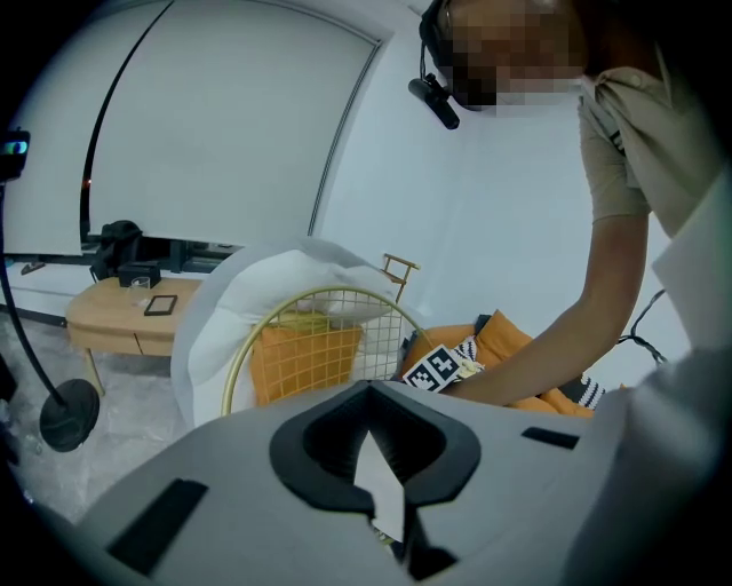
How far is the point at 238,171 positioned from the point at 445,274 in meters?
1.72

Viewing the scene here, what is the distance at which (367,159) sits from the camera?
0.97 metres

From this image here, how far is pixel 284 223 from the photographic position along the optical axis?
1048 mm

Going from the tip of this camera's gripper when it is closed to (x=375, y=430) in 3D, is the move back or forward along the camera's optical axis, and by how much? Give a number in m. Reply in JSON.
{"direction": "back", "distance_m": 0.020}

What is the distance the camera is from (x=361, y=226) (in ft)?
3.76

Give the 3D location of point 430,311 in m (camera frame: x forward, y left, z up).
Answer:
(1.559, -0.590, -0.179)

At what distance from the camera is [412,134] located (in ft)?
3.30

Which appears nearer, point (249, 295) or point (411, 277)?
point (249, 295)

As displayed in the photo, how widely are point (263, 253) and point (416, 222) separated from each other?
1.24 m

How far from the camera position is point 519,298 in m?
0.96

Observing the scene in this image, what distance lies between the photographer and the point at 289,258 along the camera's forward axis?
0.43 m

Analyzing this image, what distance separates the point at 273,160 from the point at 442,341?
4.844 feet

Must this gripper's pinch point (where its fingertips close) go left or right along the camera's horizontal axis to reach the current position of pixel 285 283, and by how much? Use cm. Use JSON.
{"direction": "left", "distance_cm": 21.6}

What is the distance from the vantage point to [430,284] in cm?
157.1

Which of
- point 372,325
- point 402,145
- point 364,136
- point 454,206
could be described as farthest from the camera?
point 454,206

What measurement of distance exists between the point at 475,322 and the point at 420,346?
635 mm

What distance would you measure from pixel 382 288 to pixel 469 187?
1.38 meters

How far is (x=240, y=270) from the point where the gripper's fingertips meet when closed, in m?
0.42

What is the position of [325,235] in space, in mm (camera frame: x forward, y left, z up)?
(1055, 271, 369)

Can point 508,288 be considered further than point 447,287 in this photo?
No

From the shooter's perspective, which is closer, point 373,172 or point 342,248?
point 342,248

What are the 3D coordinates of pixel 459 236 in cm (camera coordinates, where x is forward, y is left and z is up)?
(134.2, -78.4, 48.6)

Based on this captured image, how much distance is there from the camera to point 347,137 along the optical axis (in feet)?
2.84

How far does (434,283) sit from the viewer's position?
154.3 cm

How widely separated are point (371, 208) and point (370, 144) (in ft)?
1.44

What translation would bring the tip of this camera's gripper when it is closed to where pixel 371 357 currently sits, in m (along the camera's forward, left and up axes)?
(0.645, -0.007, -0.241)

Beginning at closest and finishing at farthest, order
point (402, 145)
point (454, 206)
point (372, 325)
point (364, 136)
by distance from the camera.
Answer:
point (372, 325), point (364, 136), point (402, 145), point (454, 206)
